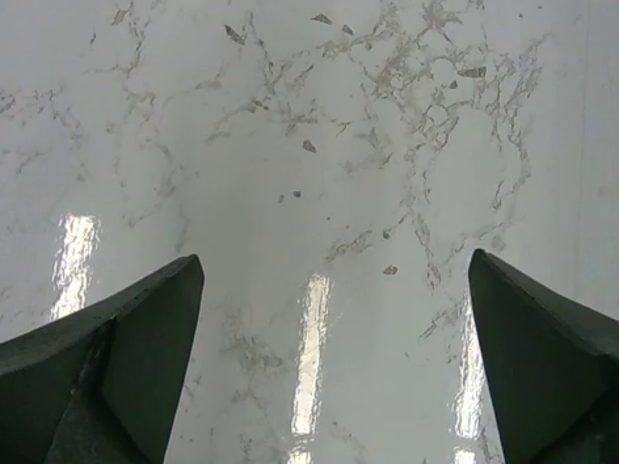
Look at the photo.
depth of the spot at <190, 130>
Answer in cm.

32.6 centimeters.

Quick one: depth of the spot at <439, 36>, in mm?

378 millimeters.

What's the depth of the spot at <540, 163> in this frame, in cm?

40.3 centimeters.

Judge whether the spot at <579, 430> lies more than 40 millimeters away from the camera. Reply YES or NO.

YES.

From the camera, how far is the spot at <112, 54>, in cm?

31.3 centimeters.

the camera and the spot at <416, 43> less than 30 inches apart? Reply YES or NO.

YES.

